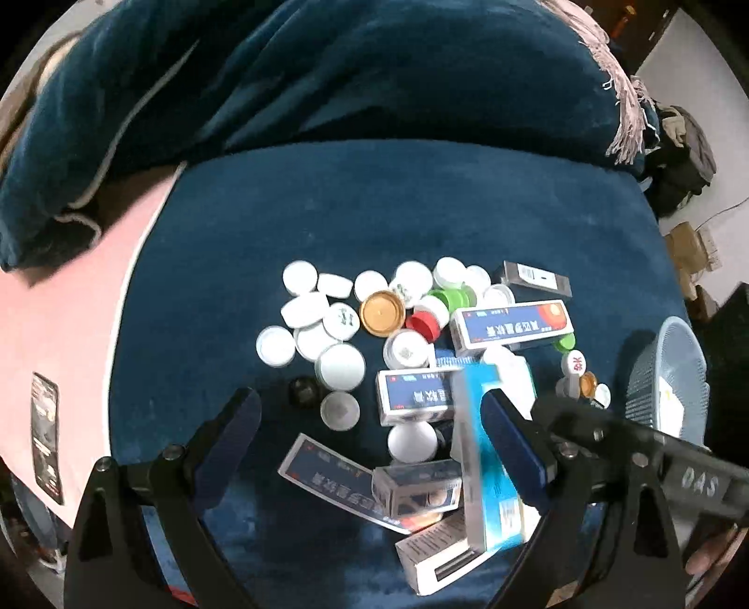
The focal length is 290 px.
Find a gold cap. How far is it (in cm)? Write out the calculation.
Position in the image: (382, 312)
Edge pixels: (363, 326), (402, 300)
Apparent span = √((402 − 363)² + (326 − 300)²) = 47 px
Actual span ≈ 4.1 cm
Distance = focal length × actual span / apparent span = 290 × 4.1 / 47 = 25.3 cm
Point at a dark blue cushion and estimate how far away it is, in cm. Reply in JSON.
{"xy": [375, 210], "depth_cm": 31.1}
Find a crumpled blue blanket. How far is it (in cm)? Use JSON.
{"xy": [327, 85], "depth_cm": 26.8}
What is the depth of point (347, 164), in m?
0.335
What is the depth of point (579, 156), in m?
0.416
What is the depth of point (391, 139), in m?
0.362
